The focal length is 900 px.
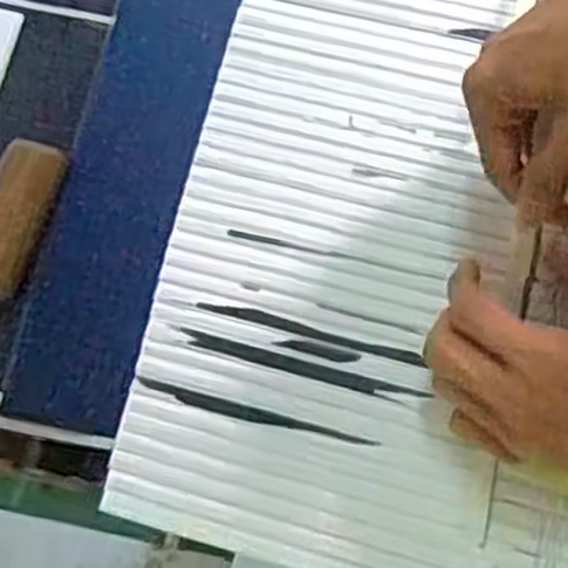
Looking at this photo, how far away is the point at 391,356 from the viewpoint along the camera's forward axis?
1.516 feet

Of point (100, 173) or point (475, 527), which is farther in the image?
point (100, 173)

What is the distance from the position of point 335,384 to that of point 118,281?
256mm

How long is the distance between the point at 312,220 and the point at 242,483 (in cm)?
13.3

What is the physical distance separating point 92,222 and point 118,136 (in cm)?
6.4

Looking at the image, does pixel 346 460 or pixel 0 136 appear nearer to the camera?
pixel 346 460

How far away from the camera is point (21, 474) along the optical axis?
63.3cm

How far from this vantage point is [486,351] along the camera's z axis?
409mm

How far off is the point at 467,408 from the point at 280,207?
0.465 feet

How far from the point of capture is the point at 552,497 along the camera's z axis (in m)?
0.442

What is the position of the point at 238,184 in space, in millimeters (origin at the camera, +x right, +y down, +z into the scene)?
(-23, -53, 486)

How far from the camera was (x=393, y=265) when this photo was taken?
1.531 feet

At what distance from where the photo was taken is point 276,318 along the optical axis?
1.558 ft

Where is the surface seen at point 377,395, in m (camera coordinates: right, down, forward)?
(0.048, 0.054, 0.463)

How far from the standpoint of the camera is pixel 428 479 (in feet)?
1.493

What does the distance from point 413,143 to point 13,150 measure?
307 mm

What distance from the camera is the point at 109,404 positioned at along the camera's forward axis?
2.196 ft

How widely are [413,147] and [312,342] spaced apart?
11.3 centimetres

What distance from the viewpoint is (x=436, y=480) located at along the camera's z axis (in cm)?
45.4

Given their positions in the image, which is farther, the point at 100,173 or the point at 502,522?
the point at 100,173

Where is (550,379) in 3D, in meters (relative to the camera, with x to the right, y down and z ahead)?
(0.119, 0.043, 0.400)
